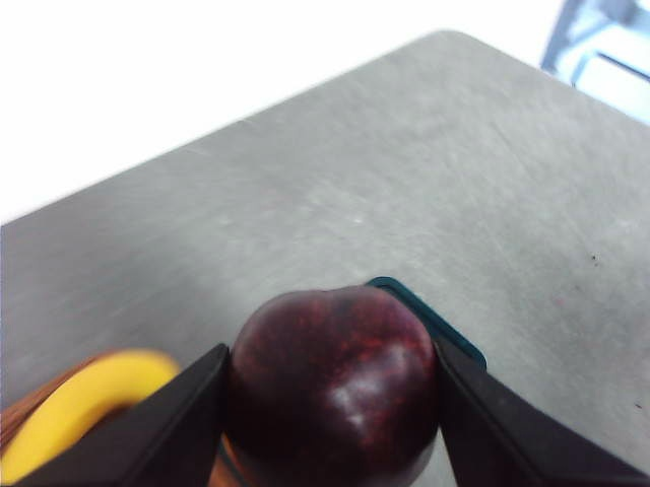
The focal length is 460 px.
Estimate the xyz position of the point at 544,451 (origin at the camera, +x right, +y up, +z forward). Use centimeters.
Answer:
(3.3, -3.3, 7.3)

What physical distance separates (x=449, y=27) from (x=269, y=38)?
479mm

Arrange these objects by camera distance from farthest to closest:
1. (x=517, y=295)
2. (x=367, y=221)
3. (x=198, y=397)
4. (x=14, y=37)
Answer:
(x=367, y=221) > (x=517, y=295) > (x=14, y=37) > (x=198, y=397)

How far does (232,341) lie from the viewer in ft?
1.597

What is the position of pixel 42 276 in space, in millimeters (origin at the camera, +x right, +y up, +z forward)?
(-325, -36, 519)

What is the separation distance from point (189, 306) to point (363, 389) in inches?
17.58

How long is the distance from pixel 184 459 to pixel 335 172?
1.936 feet

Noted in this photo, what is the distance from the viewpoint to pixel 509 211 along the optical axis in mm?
638

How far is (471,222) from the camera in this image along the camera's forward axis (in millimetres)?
620

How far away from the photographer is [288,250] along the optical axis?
56.9 cm

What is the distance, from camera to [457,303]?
21.15 inches

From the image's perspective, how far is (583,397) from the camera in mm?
477

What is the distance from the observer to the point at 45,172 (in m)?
0.559

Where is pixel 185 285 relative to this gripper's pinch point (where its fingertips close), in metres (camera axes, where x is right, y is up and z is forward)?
(-0.169, -0.018, 0.402)

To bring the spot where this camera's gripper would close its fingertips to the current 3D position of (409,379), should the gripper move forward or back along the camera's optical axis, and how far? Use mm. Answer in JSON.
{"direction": "back", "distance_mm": 24}

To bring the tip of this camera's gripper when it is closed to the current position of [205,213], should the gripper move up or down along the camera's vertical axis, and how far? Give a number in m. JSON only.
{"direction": "up", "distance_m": 0.069}

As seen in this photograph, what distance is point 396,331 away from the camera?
0.106 metres

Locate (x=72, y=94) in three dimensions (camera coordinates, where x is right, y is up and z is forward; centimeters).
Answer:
(-29.6, 17.0, 52.7)

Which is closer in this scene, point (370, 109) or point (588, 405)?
point (588, 405)

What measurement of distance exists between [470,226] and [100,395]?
0.467 meters

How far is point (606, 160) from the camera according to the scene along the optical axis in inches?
28.40

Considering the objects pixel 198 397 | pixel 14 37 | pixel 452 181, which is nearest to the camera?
pixel 198 397

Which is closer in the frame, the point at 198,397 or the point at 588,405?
the point at 198,397

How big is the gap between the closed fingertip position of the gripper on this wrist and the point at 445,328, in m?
0.409

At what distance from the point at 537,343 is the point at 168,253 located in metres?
0.437

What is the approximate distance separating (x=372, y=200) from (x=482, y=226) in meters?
0.152
